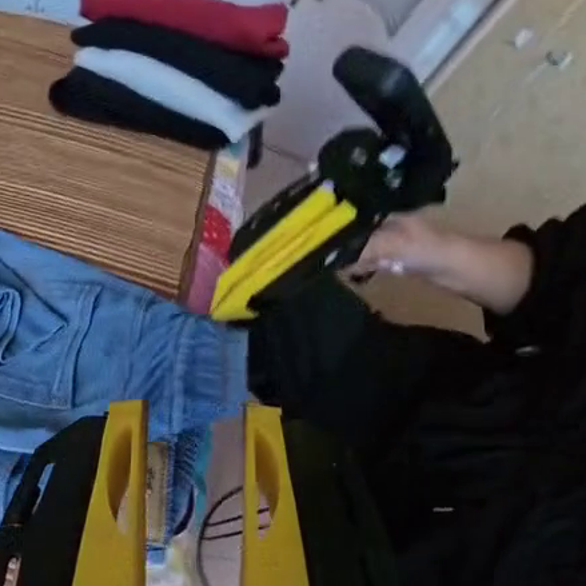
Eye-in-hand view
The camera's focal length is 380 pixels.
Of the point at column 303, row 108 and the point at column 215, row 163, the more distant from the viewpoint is the point at column 303, row 108.
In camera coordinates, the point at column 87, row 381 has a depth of twelve inches.
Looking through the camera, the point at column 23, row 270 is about thirteen inches away.
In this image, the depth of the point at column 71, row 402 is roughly eleven inches.
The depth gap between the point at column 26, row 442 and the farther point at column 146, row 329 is five inches.
